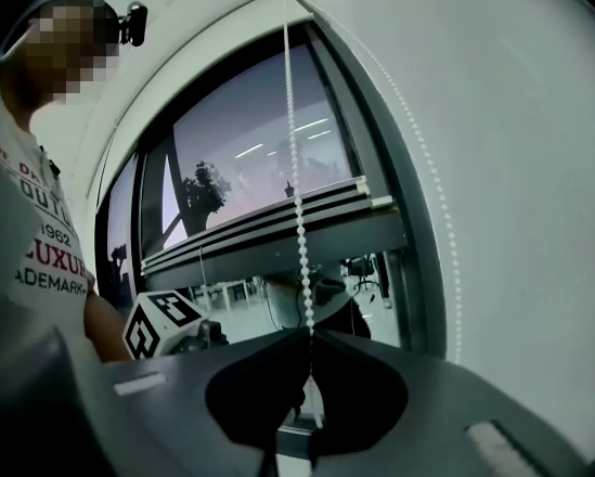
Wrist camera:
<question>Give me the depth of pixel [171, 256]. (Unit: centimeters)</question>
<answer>43cm</answer>
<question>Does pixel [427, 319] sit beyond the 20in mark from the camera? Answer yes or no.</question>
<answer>no</answer>
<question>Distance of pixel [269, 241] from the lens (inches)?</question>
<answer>13in</answer>
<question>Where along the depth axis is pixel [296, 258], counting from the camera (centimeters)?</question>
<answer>30cm</answer>
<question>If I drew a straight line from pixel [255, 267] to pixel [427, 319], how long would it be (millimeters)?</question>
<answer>320mm</answer>
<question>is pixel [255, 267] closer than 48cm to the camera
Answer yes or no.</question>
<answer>yes</answer>
